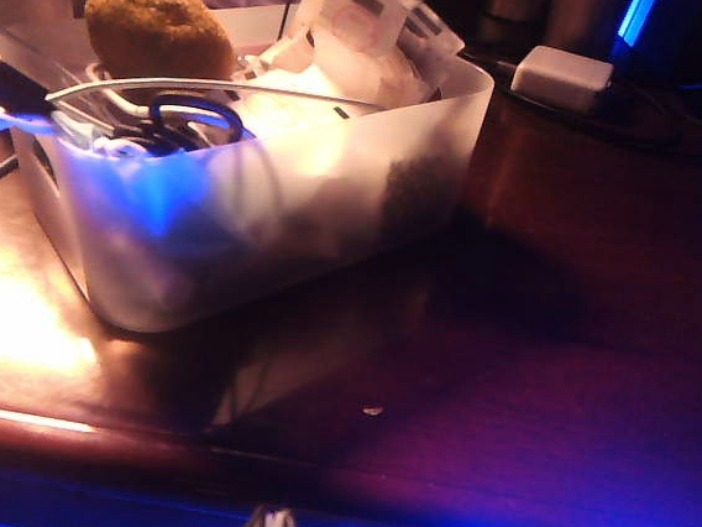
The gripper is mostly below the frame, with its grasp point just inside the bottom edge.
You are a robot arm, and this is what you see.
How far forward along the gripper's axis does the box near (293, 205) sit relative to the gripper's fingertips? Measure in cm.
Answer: 16.8 centimeters
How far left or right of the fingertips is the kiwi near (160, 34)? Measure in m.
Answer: left 0.069 meters
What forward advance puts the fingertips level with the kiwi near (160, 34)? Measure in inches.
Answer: 8.4 inches
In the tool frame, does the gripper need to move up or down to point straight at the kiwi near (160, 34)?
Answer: up
